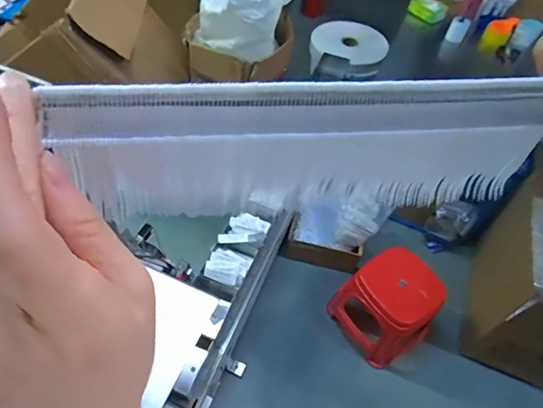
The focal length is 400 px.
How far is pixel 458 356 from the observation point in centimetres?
141.9

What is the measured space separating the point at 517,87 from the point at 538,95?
13 mm

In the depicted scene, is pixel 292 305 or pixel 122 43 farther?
pixel 292 305

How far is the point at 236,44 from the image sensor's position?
1.394 meters

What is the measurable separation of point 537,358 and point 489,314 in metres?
0.205

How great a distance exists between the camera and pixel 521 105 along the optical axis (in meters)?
0.176

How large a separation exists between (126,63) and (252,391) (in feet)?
3.856

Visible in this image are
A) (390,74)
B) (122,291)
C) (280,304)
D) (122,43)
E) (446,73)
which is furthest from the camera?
(390,74)

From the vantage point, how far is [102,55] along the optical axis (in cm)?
127.5

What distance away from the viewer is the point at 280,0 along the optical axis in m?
1.259

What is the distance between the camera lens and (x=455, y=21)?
151.5 cm

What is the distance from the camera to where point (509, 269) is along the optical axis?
3.980 feet

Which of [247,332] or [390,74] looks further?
[390,74]

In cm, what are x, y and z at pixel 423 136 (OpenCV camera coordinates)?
(6.5, -2.9, 17.4)

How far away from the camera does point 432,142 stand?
17.8 centimetres

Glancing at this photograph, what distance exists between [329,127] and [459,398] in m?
1.403

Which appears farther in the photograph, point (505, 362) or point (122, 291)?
point (505, 362)

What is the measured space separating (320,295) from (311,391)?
13.09 inches

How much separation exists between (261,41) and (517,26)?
99.5 centimetres

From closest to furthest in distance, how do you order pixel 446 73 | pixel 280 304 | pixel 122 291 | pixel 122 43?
pixel 122 291
pixel 122 43
pixel 280 304
pixel 446 73

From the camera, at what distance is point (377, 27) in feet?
6.387

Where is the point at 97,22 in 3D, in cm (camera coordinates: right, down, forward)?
(-54.5, -56.8, 123.4)

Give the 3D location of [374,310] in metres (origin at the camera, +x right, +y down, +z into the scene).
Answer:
(0.325, 0.337, 1.273)
